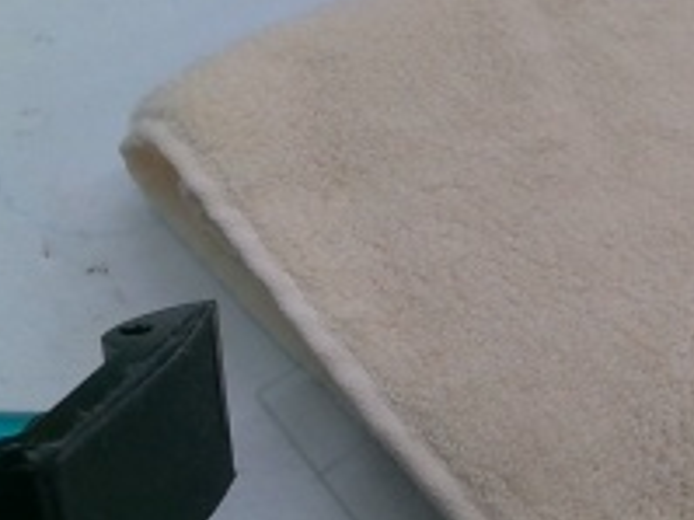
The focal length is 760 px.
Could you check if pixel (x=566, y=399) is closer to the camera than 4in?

no

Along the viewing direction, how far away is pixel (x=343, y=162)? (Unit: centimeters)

~17.3cm

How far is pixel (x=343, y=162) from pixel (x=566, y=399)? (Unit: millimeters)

~73mm

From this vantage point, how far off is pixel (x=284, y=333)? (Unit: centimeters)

~16.0cm

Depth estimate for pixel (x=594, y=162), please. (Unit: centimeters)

~17.3cm

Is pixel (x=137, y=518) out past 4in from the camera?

no

